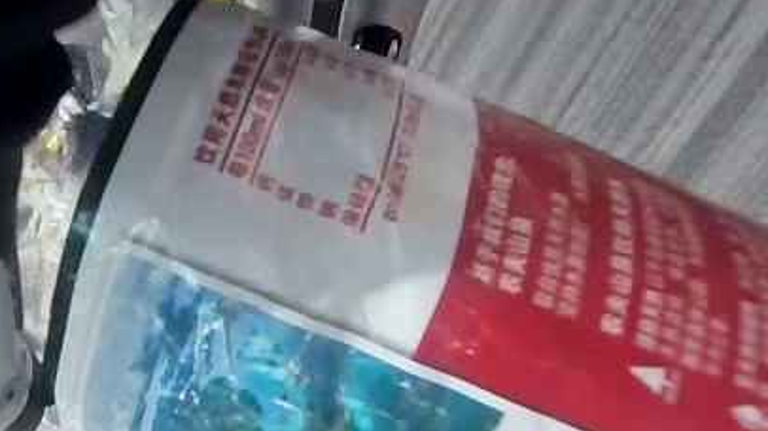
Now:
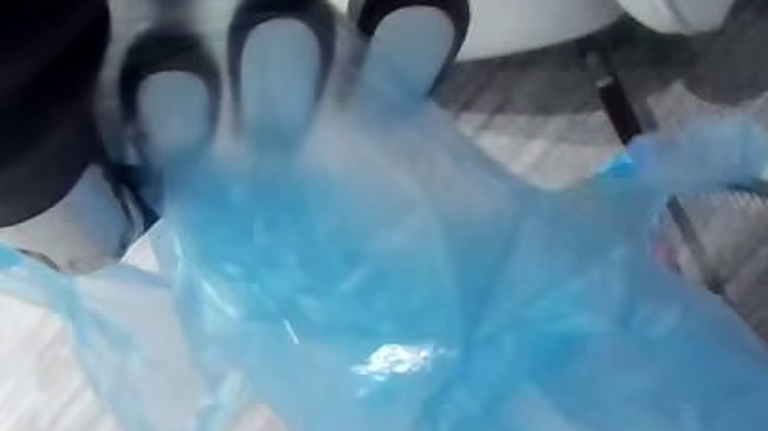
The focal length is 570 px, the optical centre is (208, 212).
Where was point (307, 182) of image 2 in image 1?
out of view
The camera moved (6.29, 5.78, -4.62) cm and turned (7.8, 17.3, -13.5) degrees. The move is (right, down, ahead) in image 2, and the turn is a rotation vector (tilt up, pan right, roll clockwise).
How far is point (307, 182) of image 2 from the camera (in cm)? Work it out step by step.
Same point in image 1: out of view, so can't triangulate
Depth ≈ 8.4 cm
